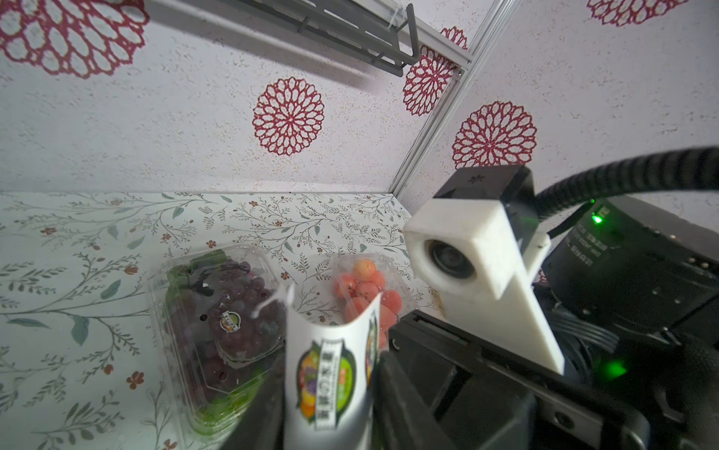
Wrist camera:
farther from camera: the point at column 61, row 173 or the point at column 303, row 422? Answer in a sentence.

Of the two, the point at column 61, row 173 and the point at column 303, row 422, the farther is the point at column 61, row 173.

Say the depth of the point at column 156, row 209. I need it in millimeters. Answer in a sentence.

The z-distance from the camera to the point at column 156, row 209 is 449 mm.

Tell me which of the point at column 259, row 289 and the point at column 405, row 182 sits nearer to the lens. Answer in a sentence.

From the camera's viewpoint, the closer of the point at column 259, row 289 and the point at column 405, row 182 is the point at column 259, row 289.

Please tell me the depth of the point at column 217, row 154 as seen from the camera. I need it in millimeters. Answer in a sentence.

The camera sees the point at column 217, row 154 at a depth of 528 mm.

Now find how far the point at column 405, row 182 is from the point at column 217, row 154. I need it in millimeters. Reply in plain English.

Straight-line distance, the point at column 217, row 154 to the point at column 405, row 182: 590 mm.

How far is the point at column 174, row 318 from me, looking through this camera (millimeters)? Answer in a sentence.

The z-distance from the camera to the point at column 174, row 318 is 279 mm.

I want to know how far the point at column 303, row 422 is from the point at column 174, row 318. I need it in millimeters. Answer in a sentence.

The distance of the point at column 303, row 422 from the point at column 174, row 318 is about 283 mm.

